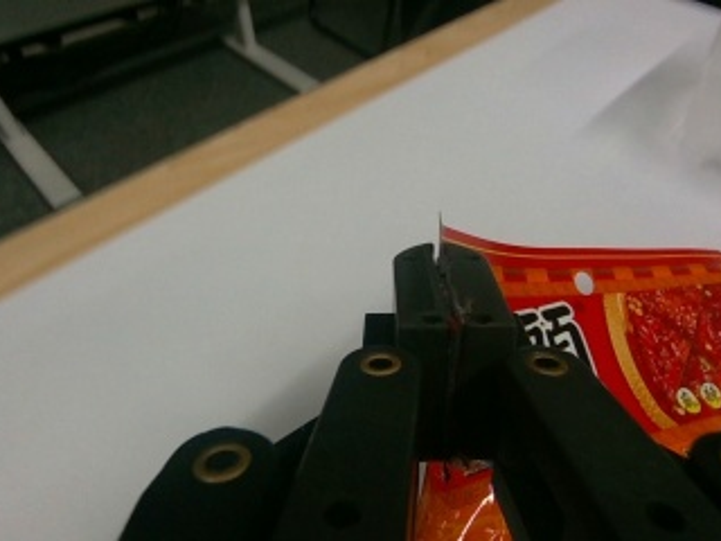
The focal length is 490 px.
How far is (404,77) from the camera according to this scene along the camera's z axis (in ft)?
1.296

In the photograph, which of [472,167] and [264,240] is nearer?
[264,240]

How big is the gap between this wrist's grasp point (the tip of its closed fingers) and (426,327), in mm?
36

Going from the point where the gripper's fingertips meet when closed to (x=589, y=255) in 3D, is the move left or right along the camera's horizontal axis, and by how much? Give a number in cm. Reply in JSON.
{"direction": "right", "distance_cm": 6.1}

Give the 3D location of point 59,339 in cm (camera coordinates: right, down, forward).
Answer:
(-13.5, 3.1, 22.7)

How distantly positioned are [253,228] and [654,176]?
0.795ft

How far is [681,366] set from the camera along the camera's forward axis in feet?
0.498

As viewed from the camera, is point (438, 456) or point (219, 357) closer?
point (438, 456)

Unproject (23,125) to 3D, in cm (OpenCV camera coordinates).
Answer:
(-97.4, -42.2, 147.0)

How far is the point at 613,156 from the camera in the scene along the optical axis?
304 mm

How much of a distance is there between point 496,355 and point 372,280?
0.168m

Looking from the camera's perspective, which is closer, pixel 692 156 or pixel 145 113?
pixel 692 156

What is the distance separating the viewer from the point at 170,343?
0.223 m

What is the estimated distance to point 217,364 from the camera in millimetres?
216

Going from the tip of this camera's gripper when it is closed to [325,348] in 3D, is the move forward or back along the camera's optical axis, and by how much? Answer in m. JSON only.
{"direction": "forward", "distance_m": 0.107}

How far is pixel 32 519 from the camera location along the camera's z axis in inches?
7.00

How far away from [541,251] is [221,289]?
15.3cm

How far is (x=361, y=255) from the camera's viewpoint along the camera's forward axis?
25.4cm

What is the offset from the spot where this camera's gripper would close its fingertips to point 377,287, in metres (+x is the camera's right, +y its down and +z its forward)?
(-0.008, 0.001, 0.128)

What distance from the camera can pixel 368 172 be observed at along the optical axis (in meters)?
0.298

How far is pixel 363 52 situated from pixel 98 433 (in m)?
1.706

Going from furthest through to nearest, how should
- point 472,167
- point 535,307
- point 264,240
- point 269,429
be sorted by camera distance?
point 472,167 > point 264,240 > point 269,429 > point 535,307

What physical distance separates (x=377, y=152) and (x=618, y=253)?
17.9 centimetres

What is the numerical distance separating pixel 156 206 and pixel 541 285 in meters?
0.238

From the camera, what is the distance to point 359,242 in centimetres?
26.0

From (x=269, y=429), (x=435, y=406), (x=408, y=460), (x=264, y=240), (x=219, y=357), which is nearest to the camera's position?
(x=408, y=460)

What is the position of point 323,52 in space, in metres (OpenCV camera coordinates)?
(-0.127, -0.755, 1.704)
